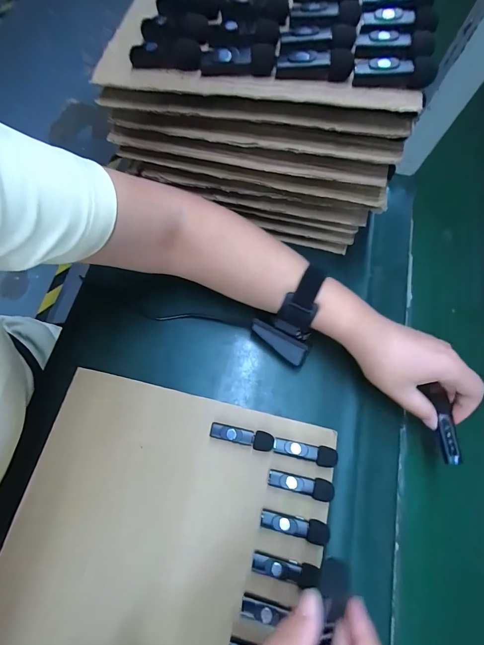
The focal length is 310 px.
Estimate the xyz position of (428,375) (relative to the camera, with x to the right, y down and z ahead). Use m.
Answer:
(0.168, 0.048, 0.279)

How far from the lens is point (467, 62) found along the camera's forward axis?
31.3 centimetres

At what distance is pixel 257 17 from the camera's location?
0.943 ft

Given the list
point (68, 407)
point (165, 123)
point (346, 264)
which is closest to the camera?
point (165, 123)

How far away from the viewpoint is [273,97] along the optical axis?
270 mm

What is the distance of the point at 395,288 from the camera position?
0.41m

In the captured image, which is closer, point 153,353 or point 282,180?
point 282,180

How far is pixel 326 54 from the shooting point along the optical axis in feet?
0.84

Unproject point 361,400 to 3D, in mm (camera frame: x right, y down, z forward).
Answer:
(134, 88, 347)

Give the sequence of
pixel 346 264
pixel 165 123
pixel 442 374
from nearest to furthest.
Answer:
pixel 442 374 < pixel 165 123 < pixel 346 264

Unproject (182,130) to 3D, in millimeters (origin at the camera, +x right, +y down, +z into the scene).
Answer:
(-60, -193, 311)

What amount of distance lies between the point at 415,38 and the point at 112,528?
53.5 centimetres

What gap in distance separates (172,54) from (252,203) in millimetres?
155

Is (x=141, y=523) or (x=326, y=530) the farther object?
(x=141, y=523)

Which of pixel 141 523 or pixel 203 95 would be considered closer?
pixel 203 95

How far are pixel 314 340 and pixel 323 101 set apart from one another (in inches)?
9.02

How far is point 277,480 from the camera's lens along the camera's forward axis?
12.24 inches

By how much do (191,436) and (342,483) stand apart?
0.17 metres

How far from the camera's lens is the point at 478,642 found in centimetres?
38.2

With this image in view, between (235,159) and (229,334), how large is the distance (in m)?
0.19

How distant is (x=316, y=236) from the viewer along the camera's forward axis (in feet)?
1.31

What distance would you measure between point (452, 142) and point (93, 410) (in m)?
0.54

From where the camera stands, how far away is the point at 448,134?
37.9 cm
